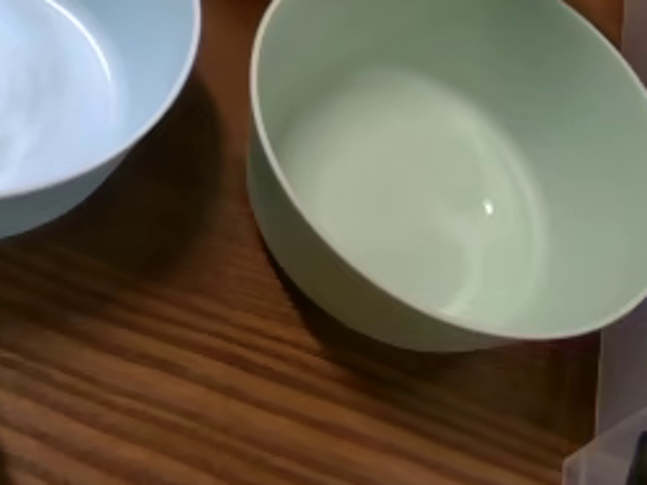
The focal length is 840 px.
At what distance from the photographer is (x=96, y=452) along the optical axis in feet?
0.634

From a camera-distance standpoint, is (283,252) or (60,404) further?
(283,252)

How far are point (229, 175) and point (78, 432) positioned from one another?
0.084 m

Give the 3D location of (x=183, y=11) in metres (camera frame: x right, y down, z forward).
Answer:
(-0.036, -0.059, 0.206)

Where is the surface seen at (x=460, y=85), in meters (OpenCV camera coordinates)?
(0.044, -0.051, 0.274)

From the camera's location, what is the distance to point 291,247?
0.208 meters

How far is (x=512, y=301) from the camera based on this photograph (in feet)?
0.811

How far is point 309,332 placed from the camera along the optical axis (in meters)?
0.226

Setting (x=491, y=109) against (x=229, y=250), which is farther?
(x=491, y=109)

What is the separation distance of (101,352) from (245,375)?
0.037 meters

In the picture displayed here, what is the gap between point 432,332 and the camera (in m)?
0.198

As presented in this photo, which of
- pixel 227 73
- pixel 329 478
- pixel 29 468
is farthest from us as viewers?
pixel 227 73

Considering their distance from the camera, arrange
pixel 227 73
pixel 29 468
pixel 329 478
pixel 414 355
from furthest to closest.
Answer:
pixel 227 73 > pixel 414 355 > pixel 329 478 > pixel 29 468

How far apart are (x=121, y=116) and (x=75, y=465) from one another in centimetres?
9.5

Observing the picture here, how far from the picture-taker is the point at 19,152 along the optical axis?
21.9cm

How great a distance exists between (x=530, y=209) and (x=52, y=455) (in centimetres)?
15.8

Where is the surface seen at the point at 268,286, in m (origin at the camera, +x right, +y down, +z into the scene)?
(-0.015, 0.012, 0.228)

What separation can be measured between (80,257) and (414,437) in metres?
0.098

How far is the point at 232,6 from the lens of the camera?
269 mm

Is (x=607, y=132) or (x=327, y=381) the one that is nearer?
(x=327, y=381)

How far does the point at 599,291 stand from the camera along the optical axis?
0.226 m

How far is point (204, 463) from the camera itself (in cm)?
20.1

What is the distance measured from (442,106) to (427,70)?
0.042 feet
